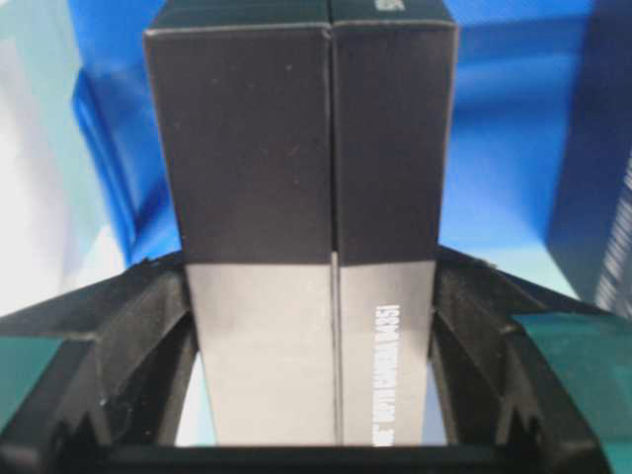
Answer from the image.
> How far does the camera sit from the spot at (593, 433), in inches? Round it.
I'd estimate 4 inches.
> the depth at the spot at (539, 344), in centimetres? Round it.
Maybe 10 centimetres.
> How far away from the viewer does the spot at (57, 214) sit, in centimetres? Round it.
I'd estimate 21 centimetres.
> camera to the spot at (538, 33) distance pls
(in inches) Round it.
Its depth is about 10 inches.
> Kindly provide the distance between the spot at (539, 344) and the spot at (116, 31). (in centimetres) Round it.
It's about 19 centimetres.
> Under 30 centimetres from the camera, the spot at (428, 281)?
yep
